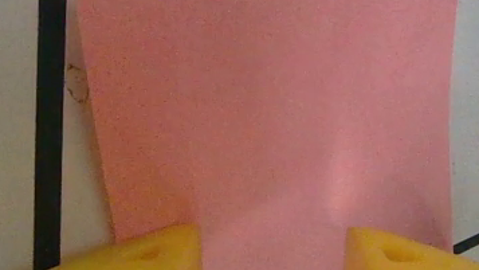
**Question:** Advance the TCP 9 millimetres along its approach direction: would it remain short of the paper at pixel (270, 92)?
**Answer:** Yes

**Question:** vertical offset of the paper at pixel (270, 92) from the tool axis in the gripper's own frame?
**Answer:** Up by 21 millimetres

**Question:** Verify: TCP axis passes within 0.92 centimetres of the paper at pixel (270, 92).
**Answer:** No

